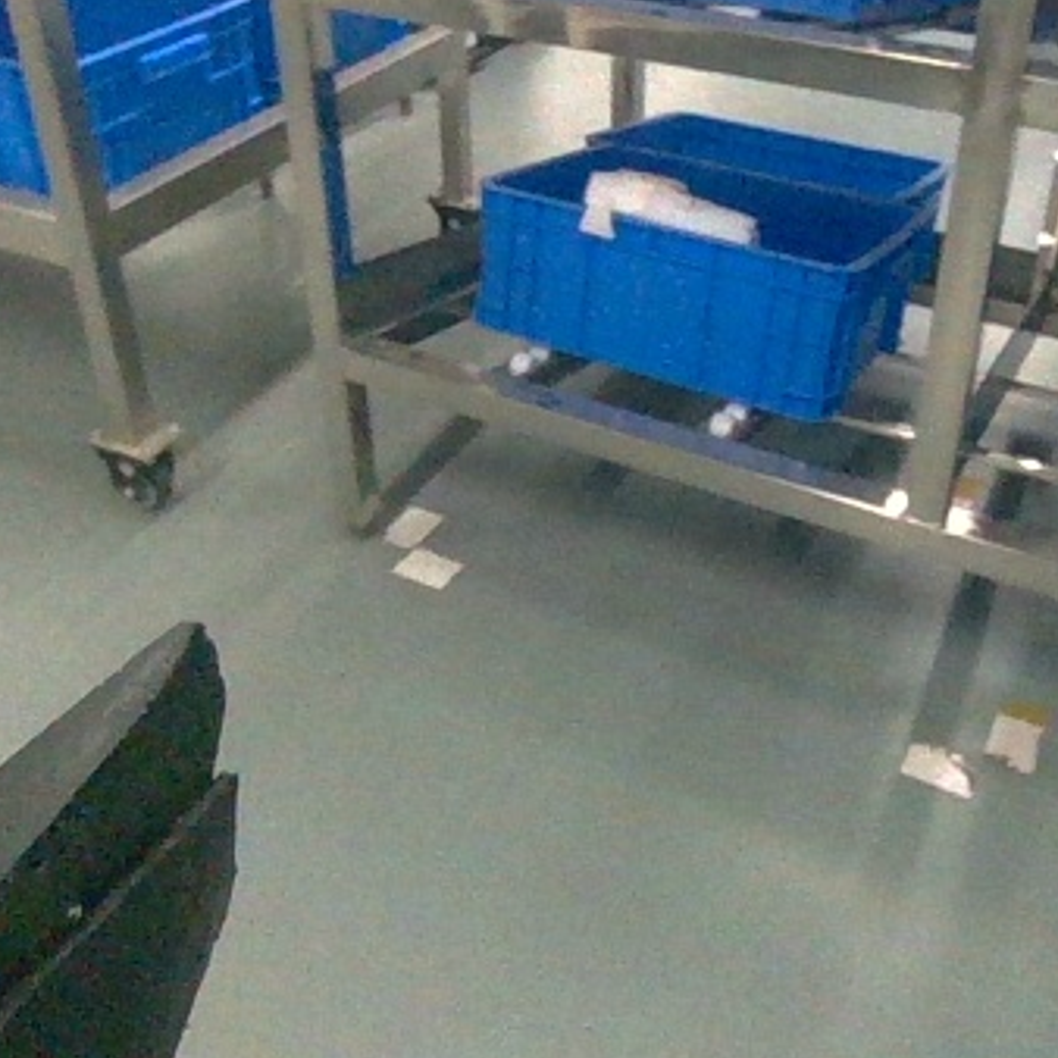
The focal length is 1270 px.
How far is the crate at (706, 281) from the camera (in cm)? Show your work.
True size ≈ 43.3 cm
Endpoints: (482, 232), (885, 321)
Apparent size = √((885 − 482)² + (321 − 232)²) = 413 px
Depth = focal length × true size ÷ apparent size = 1270 × 43.3 ÷ 413 = 133.2 cm
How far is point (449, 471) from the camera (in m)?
1.623
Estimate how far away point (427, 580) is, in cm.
144.3
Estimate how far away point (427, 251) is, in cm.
149.8
